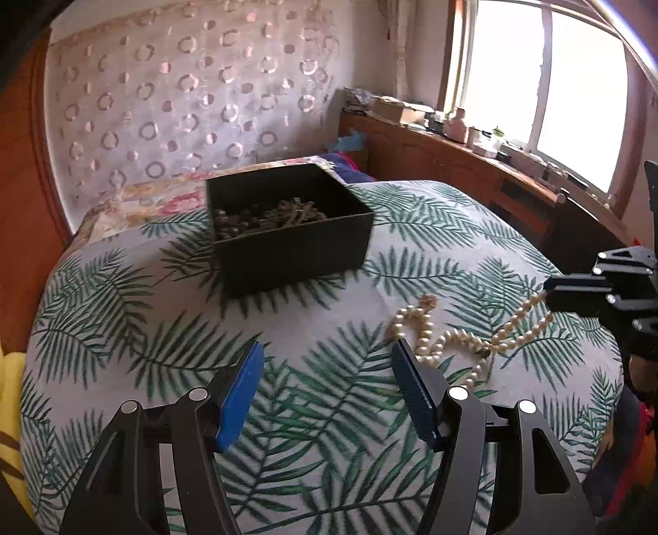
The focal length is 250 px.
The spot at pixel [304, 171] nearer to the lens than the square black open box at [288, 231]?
No
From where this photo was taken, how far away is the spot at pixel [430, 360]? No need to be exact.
158 mm, roughly.
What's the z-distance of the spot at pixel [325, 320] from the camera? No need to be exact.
Close to 185 mm.
